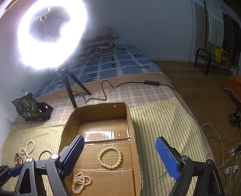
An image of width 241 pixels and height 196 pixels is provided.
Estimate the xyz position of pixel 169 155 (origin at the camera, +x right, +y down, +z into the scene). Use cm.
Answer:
(4.6, 5.1, 7.2)

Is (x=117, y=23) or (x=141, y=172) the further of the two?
(x=117, y=23)

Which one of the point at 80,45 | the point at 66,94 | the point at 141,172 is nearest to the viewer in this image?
the point at 141,172

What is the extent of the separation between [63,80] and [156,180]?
0.429 m

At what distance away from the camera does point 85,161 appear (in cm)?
21.0

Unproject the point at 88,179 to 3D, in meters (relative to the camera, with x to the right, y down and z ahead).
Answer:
(-0.076, 0.189, 0.169)

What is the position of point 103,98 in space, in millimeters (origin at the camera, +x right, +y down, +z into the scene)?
(-67, 1, 407)

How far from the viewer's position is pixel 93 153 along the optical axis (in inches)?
8.91

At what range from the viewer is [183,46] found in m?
1.397

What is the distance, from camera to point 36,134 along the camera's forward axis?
0.290 metres

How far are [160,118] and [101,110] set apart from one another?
18.3 centimetres

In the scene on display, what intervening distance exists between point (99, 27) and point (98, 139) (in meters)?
1.058

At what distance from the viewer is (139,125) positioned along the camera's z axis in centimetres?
28.4

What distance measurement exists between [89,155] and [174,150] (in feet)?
0.733

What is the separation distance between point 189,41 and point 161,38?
589 mm

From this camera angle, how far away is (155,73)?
1.731 feet

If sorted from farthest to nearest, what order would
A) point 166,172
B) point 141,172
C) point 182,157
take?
point 166,172
point 141,172
point 182,157

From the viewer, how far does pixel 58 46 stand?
0.824 feet

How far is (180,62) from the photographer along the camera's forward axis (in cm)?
155.9

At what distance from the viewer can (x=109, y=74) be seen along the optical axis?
0.601 meters

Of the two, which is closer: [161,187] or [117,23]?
[161,187]

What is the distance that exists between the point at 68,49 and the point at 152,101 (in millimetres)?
345

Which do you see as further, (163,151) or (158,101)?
(158,101)
